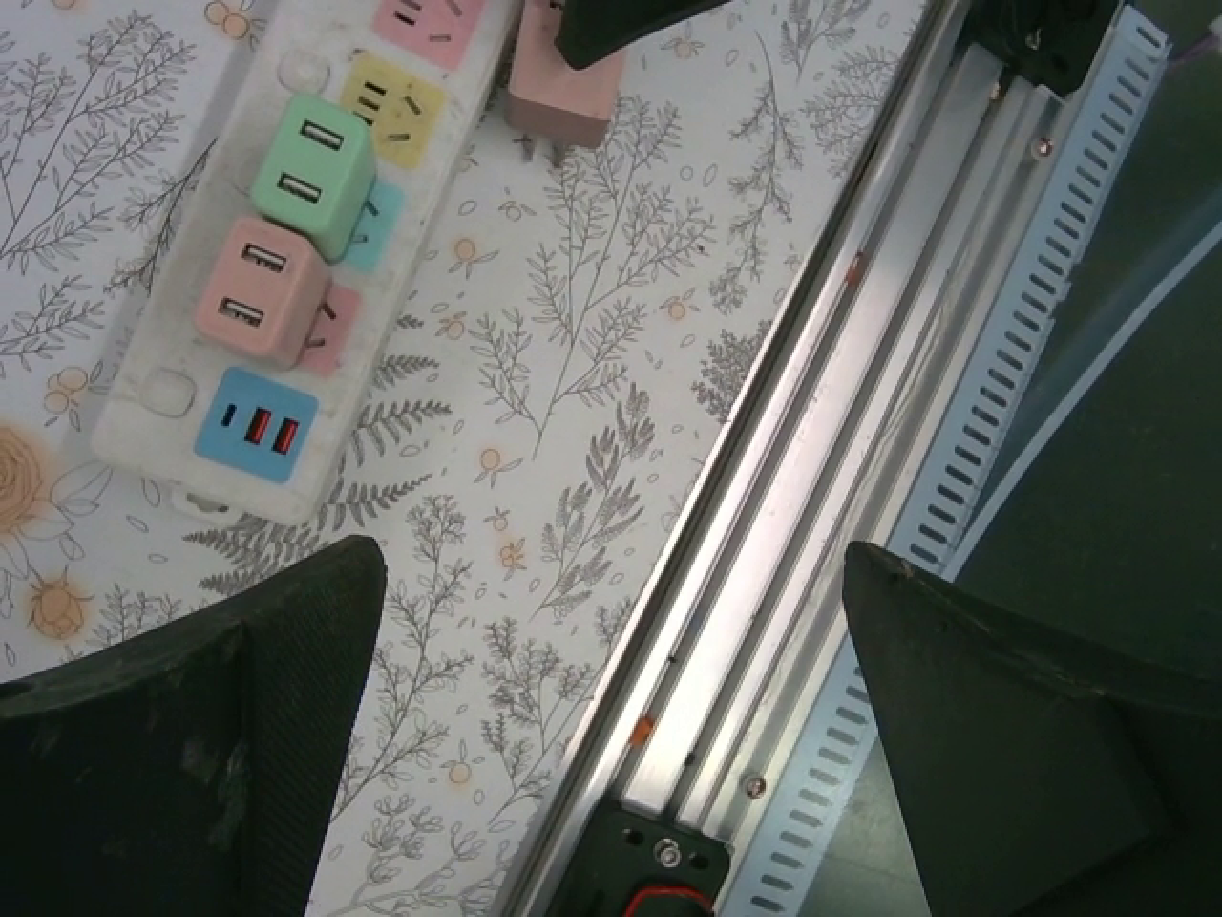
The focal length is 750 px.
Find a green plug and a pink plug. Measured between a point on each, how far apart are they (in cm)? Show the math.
Green plug: pixel (316, 172), depth ≈ 22.9 cm
Pink plug: pixel (264, 291), depth ≈ 22.6 cm
Difference in the image plane ≈ 4.0 cm
Depth difference = 22.9 - 22.6 = 0.3 cm
Distance = sqrt(difference in the image plane^2 + depth difference^2) = sqrt(4.0^2 + 0.3^2) = 4.0 cm
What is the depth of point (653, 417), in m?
0.338
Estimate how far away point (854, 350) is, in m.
0.363
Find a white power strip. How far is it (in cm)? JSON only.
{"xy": [226, 400], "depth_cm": 26.6}
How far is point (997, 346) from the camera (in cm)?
38.2
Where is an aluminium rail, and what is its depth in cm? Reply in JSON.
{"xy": [821, 480], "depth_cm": 36.1}
